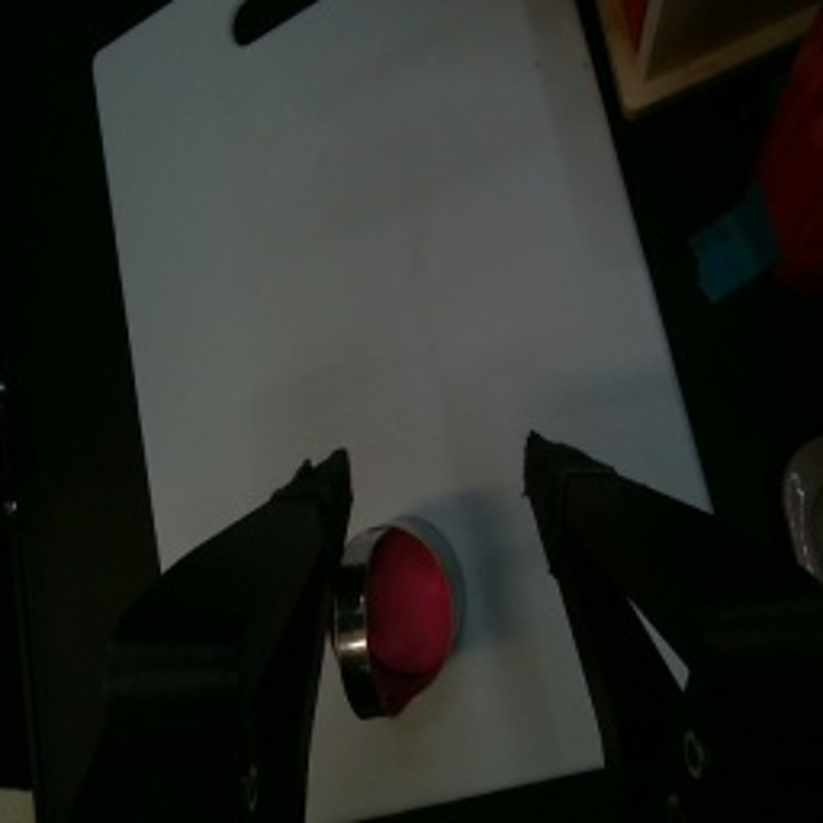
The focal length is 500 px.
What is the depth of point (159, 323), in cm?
27.5
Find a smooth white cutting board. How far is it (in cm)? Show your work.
Location: (400, 236)
Endpoints: (146, 437), (661, 325)
Apparent size = √((661 − 146)² + (437 − 325)²) = 527 px
True size ≈ 25.6 cm
Depth = focal length × true size / apparent size = 500 × 25.6 / 527 = 24.3 cm
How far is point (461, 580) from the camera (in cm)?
21.2
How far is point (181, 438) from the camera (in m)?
0.265
